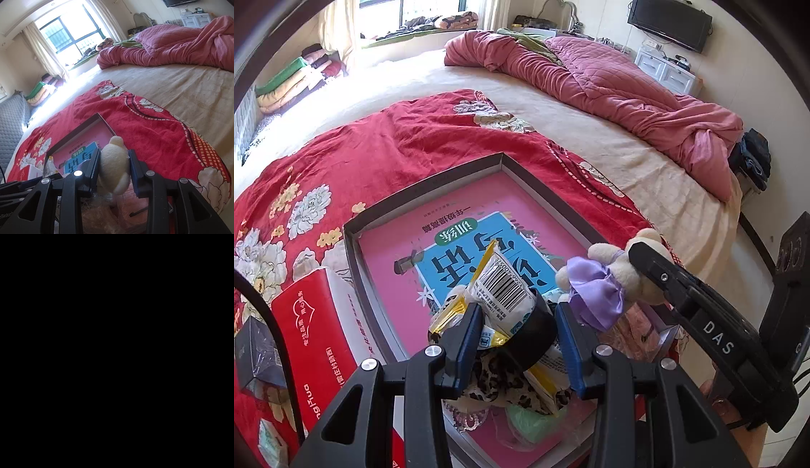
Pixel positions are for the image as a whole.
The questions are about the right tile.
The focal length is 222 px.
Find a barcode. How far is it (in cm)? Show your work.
Position in the image: (502, 289)
Edge pixels: (489, 270), (518, 304)
Size in the image = sqrt((518 - 489)^2 + (304 - 270)^2) = 45 px
True size: about 2.3 cm
Distance = focal length * true size / size in the image = 222 * 2.3 / 45 = 11.3 cm
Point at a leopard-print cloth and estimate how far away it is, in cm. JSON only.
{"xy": [508, 385], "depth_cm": 11.1}
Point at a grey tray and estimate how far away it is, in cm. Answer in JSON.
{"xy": [436, 180], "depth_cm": 24.0}
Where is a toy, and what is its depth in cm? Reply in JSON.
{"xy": [615, 274], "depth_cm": 14.5}
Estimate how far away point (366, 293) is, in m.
0.168
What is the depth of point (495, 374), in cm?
10.9
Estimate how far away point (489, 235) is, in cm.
23.5
